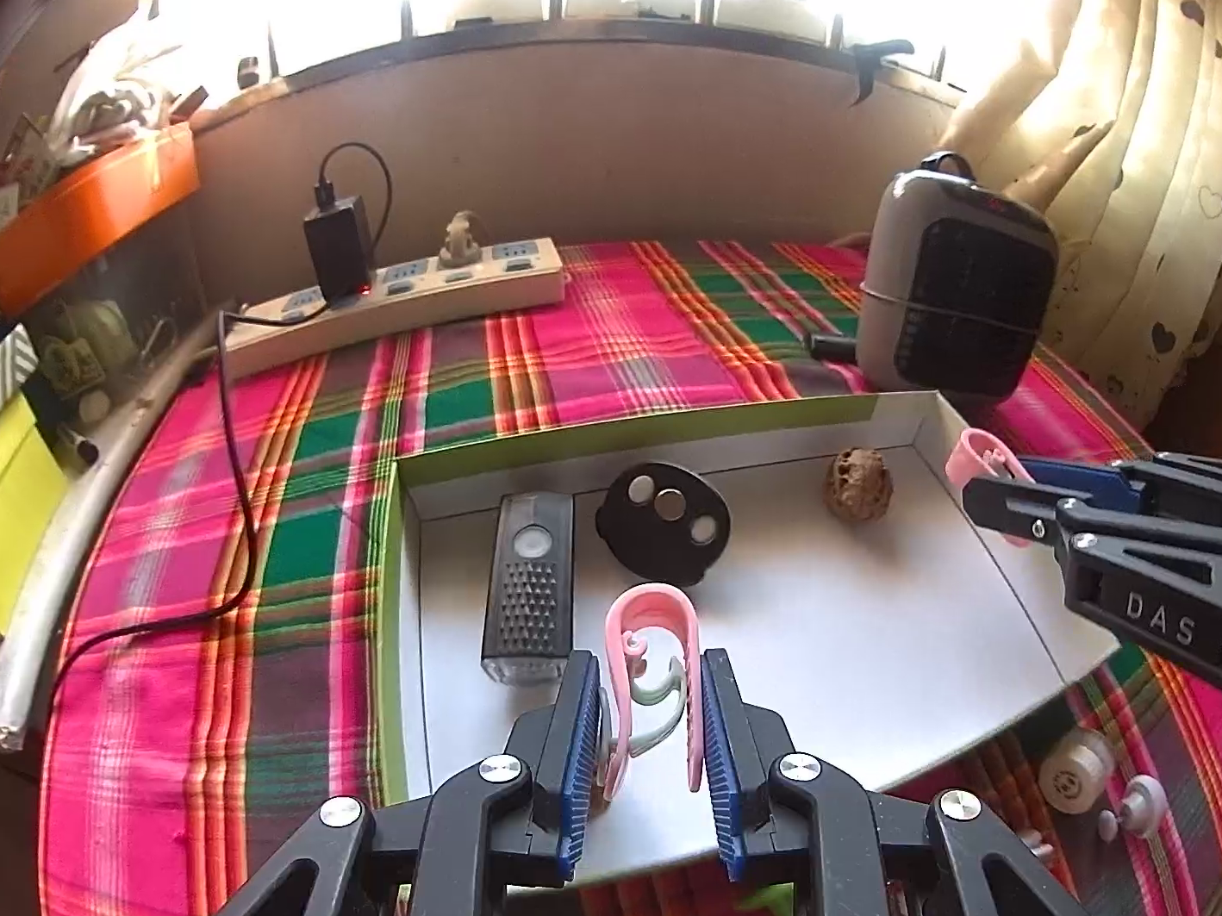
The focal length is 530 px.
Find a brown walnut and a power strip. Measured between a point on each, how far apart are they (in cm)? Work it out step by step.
Brown walnut: pixel (858, 481), depth ≈ 19.2 cm
Power strip: pixel (404, 298), depth ≈ 29.5 cm
Offset across the image ≈ 27.1 cm
Depth offset = 29.5 - 19.2 = 10.3 cm
Total distance = √(offset across the image² + depth offset²) = √(27.1² + 10.3²) = 29.0 cm
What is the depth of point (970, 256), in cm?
20.4
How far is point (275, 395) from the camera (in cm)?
26.8
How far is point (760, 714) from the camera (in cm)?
9.5
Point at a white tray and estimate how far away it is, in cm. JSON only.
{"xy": [861, 634], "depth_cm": 17.6}
